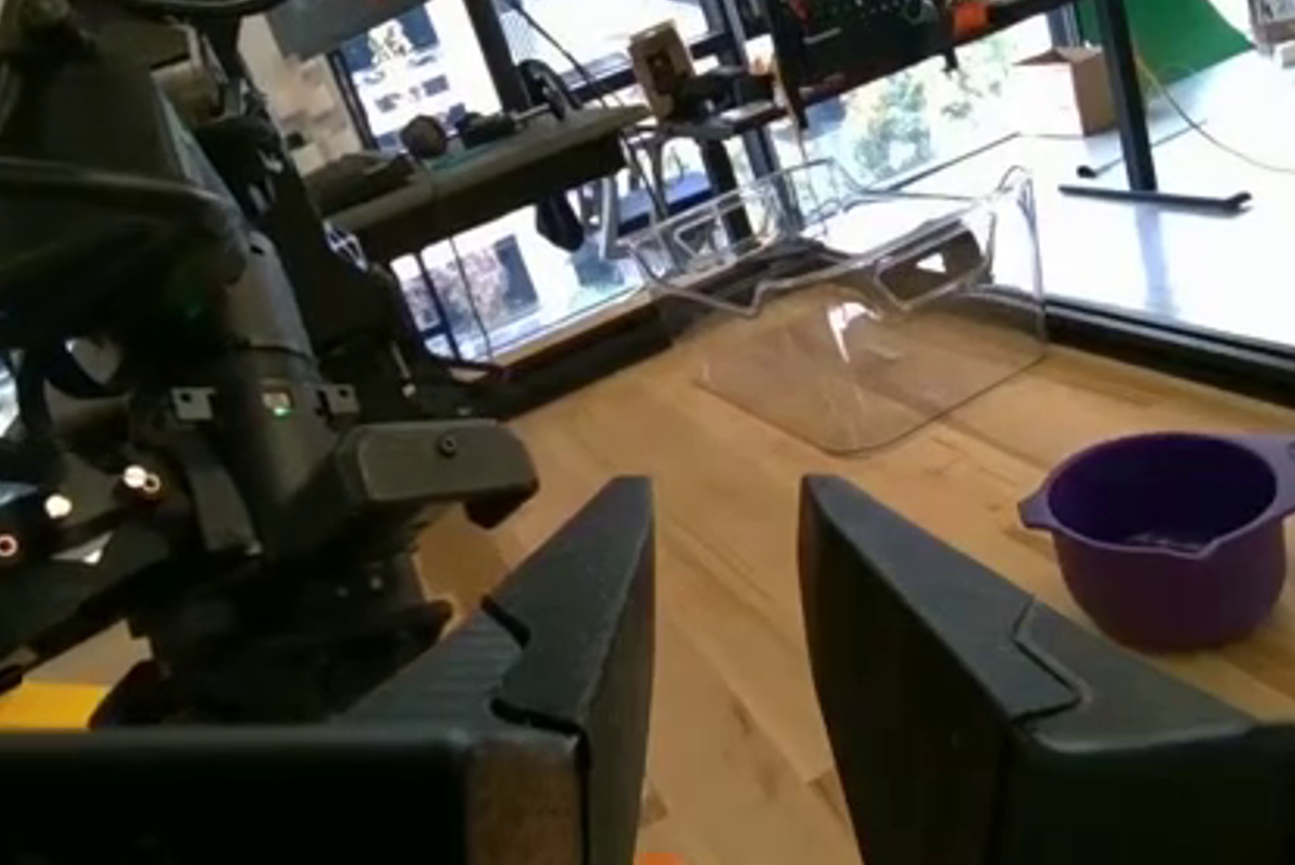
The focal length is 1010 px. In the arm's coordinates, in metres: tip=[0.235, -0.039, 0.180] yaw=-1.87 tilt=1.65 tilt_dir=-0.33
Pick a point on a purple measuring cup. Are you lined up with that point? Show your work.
Purple measuring cup: pixel (1165, 507)
Spot straight below the gripper: below the image
Offset right in the image ≈ 0.135 m
Offset up in the image ≈ 0.235 m
Image right, in the arm's axes = (cos(yaw), sin(yaw)) = (cos(-1.87), sin(-1.87)) = (-0.295, -0.956)
Image up, in the arm's axes = (-sin(yaw), cos(yaw)) = (0.956, -0.295)
Move = offset right × image right + offset up × image up = 0.135 × (-0.295, -0.956) + 0.235 × (0.956, -0.295) = (0.185, -0.198) m
New position = tip + move = (0.235, -0.039) + (0.185, -0.198) = (0.420, -0.237) m
Length of the move = √(0.185² + (-0.198)²) = 0.271 m
Lined up (within 0.02 m)? 0.271 ≥ 0.02, so no
